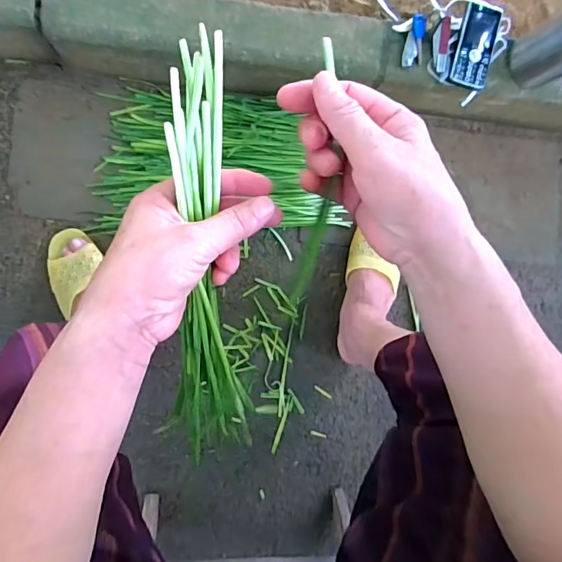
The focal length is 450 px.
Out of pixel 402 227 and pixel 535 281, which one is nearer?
pixel 402 227

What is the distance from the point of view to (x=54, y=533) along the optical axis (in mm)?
246

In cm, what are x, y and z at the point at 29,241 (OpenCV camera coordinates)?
(-42.9, -6.7, 74.2)

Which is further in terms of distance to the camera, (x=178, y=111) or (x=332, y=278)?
(x=332, y=278)

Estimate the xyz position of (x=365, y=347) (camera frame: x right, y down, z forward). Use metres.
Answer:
(0.124, 0.097, 0.675)

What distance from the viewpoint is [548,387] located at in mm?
260

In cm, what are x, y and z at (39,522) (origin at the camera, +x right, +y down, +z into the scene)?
(-12.5, 12.4, 23.6)

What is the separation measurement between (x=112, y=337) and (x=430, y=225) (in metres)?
0.186

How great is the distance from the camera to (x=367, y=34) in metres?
0.658

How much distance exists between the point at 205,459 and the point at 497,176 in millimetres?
737

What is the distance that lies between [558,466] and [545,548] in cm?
5.3

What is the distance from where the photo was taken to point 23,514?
230 mm

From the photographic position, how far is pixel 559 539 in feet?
0.880

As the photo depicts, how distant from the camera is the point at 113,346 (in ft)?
0.799

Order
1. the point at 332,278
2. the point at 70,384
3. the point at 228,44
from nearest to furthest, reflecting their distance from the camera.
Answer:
the point at 70,384
the point at 228,44
the point at 332,278

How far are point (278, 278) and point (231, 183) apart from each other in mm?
483

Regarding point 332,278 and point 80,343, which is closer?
point 80,343

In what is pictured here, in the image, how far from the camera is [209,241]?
26.1 cm

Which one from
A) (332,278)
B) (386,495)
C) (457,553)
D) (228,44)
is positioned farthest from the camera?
(332,278)

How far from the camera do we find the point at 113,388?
25.2cm

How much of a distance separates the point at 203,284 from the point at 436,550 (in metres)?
0.286

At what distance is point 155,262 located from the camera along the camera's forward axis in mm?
244

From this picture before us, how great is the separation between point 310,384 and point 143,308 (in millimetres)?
587
